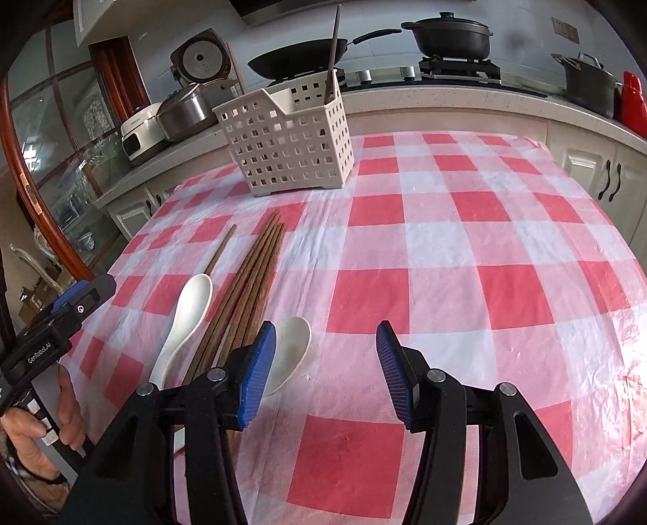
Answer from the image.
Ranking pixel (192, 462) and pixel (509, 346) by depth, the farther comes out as pixel (509, 346).
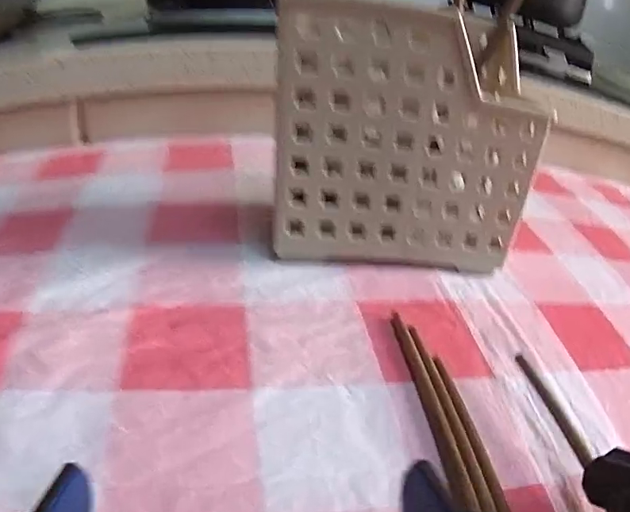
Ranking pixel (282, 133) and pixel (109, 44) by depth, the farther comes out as pixel (109, 44).
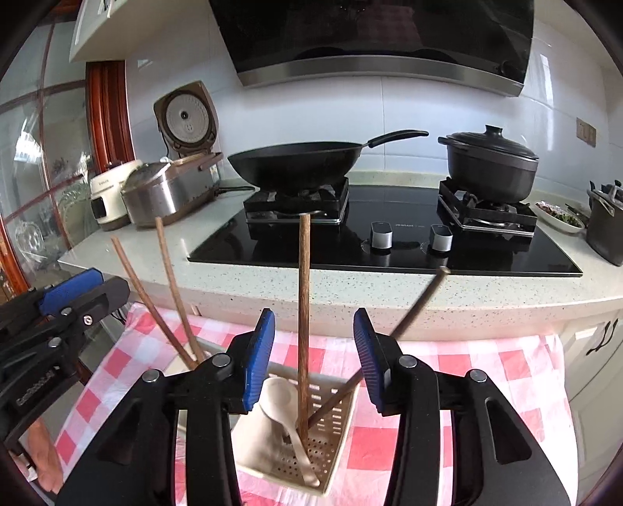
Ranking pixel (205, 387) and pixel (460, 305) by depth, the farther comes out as pixel (460, 305).
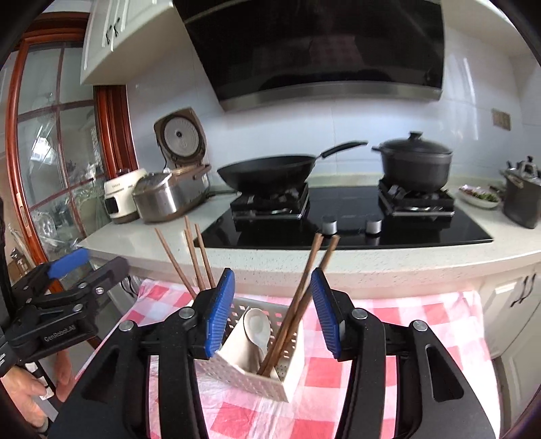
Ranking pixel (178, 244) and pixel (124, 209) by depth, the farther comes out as pixel (124, 209).
